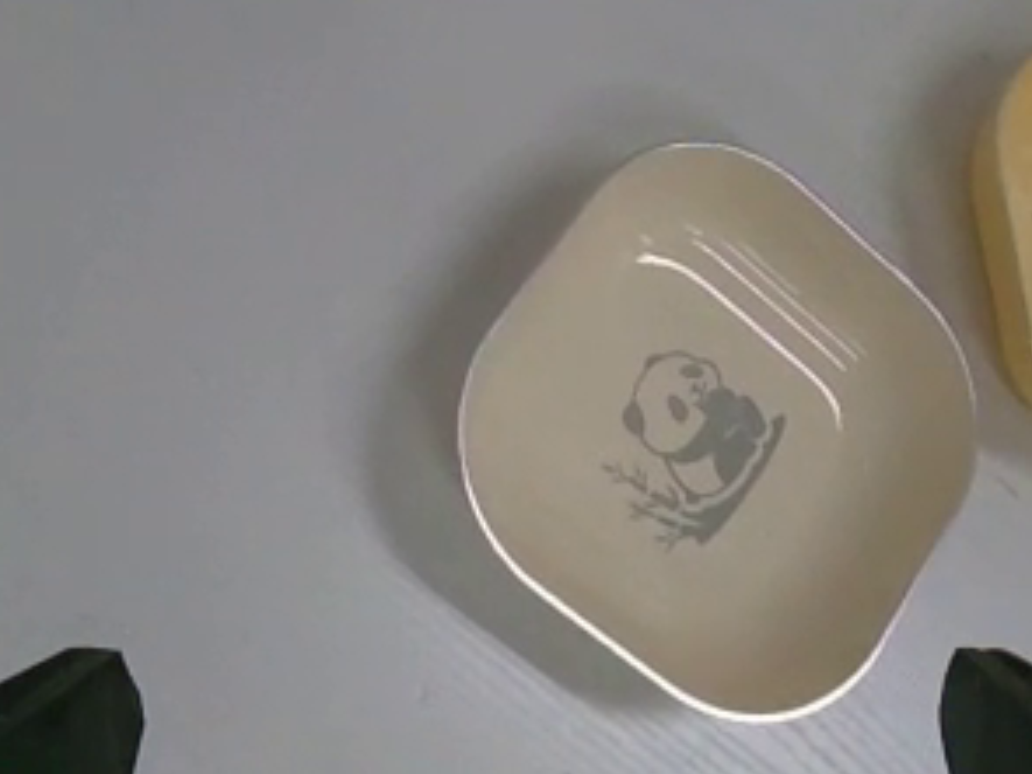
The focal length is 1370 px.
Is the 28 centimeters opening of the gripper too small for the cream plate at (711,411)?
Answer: Nope
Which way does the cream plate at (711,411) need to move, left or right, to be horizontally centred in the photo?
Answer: left
